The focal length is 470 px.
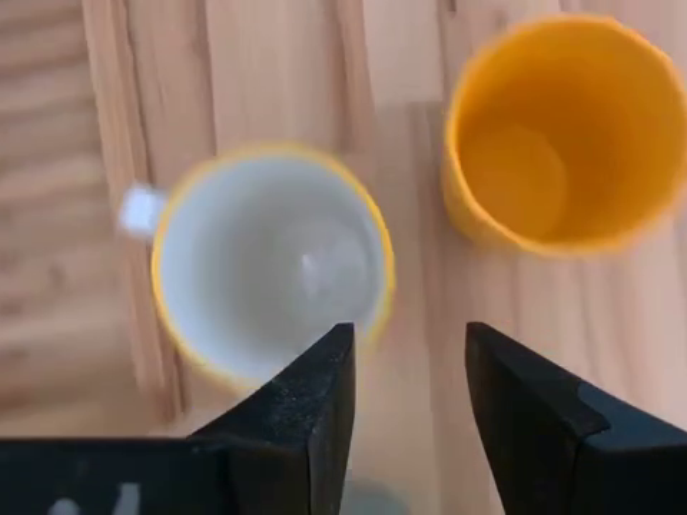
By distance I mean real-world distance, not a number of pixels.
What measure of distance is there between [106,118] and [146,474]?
27.5 cm

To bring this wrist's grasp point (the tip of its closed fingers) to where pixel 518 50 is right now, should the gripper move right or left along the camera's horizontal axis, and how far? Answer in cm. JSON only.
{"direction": "right", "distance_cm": 5.1}

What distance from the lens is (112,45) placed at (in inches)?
10.58

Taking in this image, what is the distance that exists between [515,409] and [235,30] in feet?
0.900

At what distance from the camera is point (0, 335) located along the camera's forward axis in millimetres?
283

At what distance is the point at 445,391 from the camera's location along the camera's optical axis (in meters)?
0.255

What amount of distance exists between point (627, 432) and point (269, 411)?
4.7cm

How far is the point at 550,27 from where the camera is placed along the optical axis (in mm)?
166

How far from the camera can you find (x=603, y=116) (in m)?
0.200

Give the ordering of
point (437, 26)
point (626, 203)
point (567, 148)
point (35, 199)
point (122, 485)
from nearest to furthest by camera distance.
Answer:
point (122, 485) → point (626, 203) → point (567, 148) → point (437, 26) → point (35, 199)

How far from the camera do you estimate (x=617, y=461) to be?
50mm

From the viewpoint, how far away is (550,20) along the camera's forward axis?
0.163 meters

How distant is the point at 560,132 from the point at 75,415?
29.8cm

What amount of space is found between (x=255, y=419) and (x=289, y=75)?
0.248 m

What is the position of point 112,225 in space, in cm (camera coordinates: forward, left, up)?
(27.9, 13.5, 1.9)

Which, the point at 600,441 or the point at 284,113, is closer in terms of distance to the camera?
the point at 600,441

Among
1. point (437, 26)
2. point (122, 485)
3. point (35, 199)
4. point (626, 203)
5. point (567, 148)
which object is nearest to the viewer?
point (122, 485)

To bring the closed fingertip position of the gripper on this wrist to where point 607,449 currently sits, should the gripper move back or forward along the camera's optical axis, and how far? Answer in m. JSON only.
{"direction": "back", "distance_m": 0.056}

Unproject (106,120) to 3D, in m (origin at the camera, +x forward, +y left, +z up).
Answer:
(0.266, 0.131, 0.076)

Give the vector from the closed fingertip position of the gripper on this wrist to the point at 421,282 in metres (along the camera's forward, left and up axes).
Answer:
(0.151, -0.027, 0.005)

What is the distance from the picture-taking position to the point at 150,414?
0.824 ft

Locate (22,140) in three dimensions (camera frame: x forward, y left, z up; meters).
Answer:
(0.289, 0.193, 0.070)

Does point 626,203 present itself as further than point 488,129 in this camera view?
No

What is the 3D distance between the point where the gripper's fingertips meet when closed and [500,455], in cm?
3.2

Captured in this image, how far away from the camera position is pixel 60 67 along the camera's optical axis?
0.945 feet

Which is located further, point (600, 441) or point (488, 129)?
point (488, 129)

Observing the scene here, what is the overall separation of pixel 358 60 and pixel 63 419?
0.258 meters
